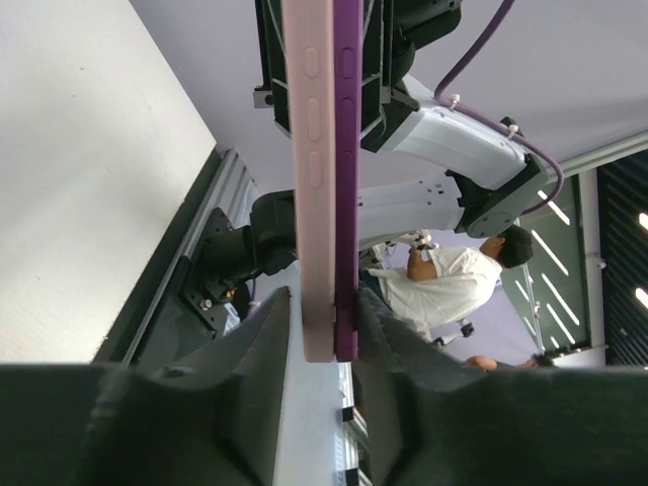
Measured only along the gripper's pointing direction, how far away from the fingertips is the pink rubbery phone case at pixel (307, 17), in cm? Answer: ~1.9cm
Lateral offset, tool tip to the pink rubbery phone case at pixel (307, 17), in cm? Answer: left by 0.3cm
